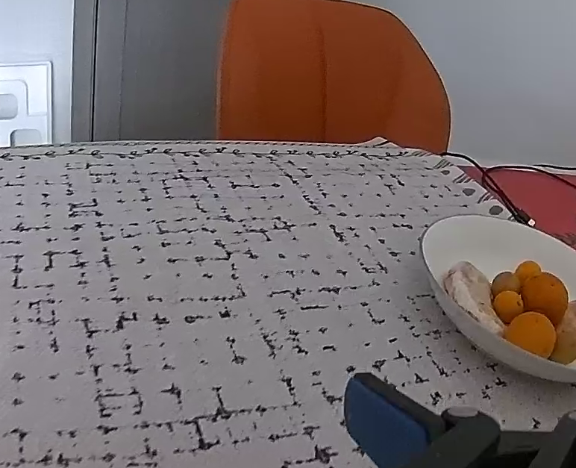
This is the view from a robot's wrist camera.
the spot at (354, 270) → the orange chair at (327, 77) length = 60.1 cm
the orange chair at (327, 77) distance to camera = 96.4 cm
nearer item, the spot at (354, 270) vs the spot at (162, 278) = the spot at (162, 278)
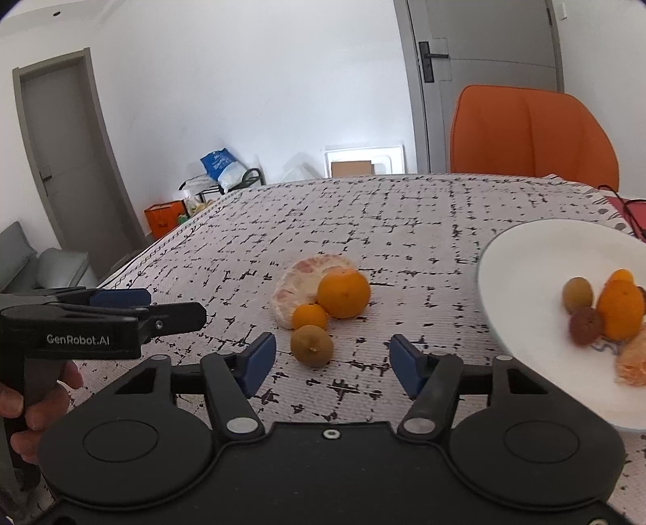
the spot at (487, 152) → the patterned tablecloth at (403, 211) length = 39.7 cm
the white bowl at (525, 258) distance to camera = 20.2 cm
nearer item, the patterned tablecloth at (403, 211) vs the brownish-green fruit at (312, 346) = the brownish-green fruit
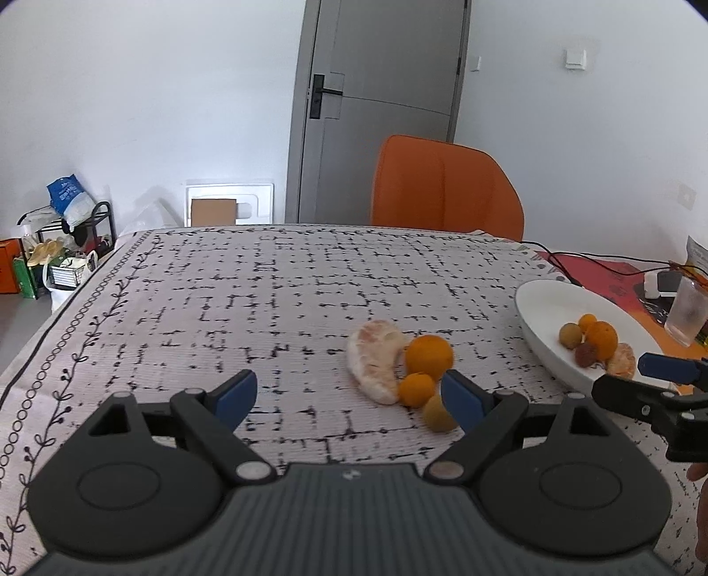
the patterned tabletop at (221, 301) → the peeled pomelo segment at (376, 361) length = 16.2 cm
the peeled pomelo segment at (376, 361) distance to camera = 24.1 cm
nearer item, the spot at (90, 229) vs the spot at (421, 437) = the spot at (421, 437)
